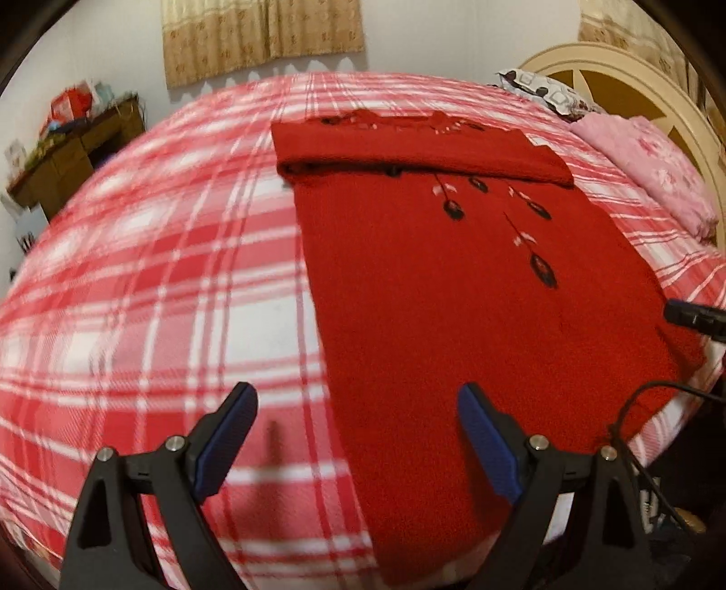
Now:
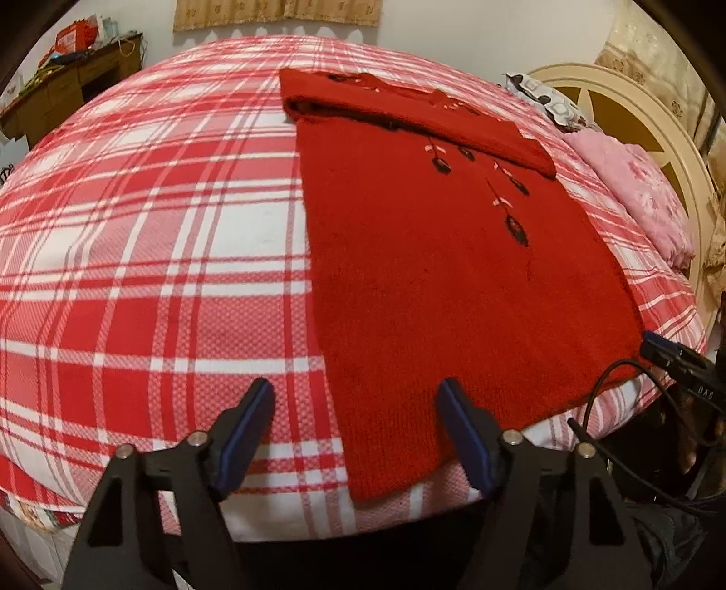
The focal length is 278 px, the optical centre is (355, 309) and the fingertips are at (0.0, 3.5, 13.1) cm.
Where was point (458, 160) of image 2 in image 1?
[471, 196]
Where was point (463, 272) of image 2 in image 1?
[489, 343]
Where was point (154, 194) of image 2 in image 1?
[162, 293]
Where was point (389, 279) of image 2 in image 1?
[409, 369]
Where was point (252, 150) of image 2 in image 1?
[252, 229]
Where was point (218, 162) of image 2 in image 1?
[220, 250]
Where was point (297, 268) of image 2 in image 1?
[313, 372]
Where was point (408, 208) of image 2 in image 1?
[422, 276]
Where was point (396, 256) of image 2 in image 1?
[415, 340]
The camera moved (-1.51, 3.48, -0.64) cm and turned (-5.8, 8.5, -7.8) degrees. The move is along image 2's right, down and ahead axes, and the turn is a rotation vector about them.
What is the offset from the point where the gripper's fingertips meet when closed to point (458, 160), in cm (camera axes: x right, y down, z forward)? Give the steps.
In image 1: (471, 196)
Lens distortion: too large to triangulate
Depth ≈ 23.4 cm
Right of the camera ≈ 10.3 cm
Down from the camera ≈ -14.9 cm
Offset = (right, down, depth) − fingertips = (10.3, -14.9, 23.4) − (0.0, 3.5, 13.1) = (10.3, -18.4, 10.3) cm
Would the fingertips close on that exact spot? no
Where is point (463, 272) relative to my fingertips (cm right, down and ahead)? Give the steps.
In image 1: (489, 343)
Lens distortion: too large to triangulate
Depth ≈ 15.9 cm
Right of the camera ≈ 6.6 cm
Down from the camera ≈ -2.3 cm
Offset = (right, down, depth) − fingertips = (6.6, -2.3, 15.9) − (0.0, 3.5, 13.1) = (6.6, -5.8, 2.8) cm
Would the fingertips close on that exact spot? no
